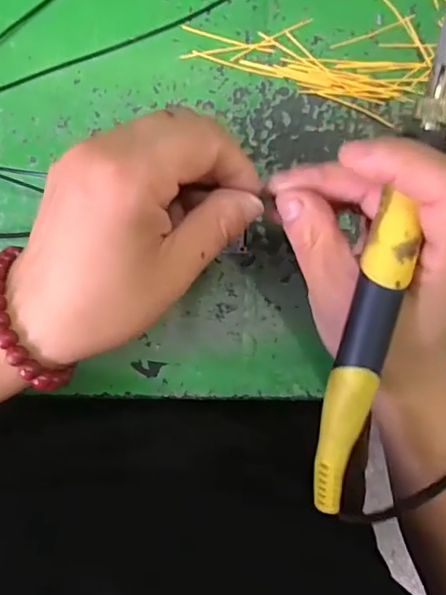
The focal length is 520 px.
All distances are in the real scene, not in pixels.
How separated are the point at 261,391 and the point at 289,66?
7.37 inches

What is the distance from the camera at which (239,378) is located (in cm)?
31.1

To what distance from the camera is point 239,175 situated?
20.8 cm

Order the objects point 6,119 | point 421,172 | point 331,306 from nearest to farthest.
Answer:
point 421,172
point 331,306
point 6,119

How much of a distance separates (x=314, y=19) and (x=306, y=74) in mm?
32

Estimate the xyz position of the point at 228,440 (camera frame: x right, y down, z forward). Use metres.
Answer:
(0.002, 0.087, 0.329)

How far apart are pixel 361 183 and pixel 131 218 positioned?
0.094 meters

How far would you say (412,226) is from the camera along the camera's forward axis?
192mm

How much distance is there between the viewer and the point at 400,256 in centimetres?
19.3

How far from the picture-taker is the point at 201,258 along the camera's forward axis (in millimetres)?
209

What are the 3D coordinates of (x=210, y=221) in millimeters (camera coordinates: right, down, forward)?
(-5, -31, 210)

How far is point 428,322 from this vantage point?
211 millimetres

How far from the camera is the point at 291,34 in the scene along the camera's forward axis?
28.7cm

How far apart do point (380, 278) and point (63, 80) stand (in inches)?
7.72

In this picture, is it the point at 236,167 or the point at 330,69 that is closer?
the point at 236,167

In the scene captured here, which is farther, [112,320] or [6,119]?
[6,119]

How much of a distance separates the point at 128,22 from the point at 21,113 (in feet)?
0.251

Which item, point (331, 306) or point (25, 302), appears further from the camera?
point (331, 306)

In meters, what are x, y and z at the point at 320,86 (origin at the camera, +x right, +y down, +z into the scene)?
(0.055, -0.120, 0.293)

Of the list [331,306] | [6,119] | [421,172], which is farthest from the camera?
[6,119]

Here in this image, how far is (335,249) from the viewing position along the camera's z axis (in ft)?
0.701

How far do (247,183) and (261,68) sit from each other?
0.365 ft

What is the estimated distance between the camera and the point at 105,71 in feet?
0.896
